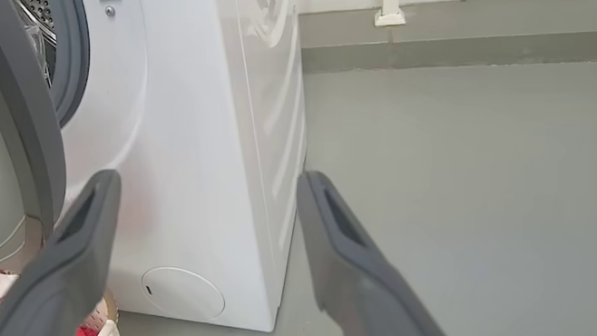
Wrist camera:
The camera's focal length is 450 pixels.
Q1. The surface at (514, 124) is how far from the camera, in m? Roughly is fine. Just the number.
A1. 0.91

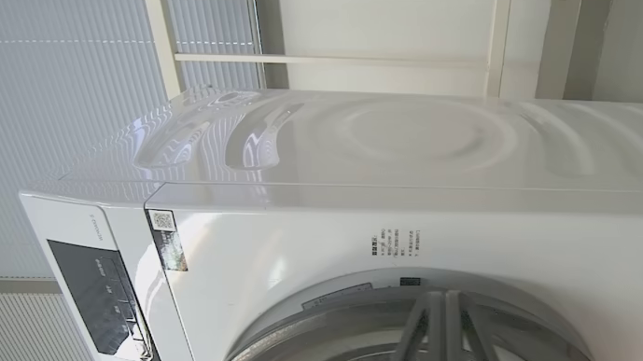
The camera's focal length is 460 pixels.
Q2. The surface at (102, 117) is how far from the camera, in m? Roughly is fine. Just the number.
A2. 1.33

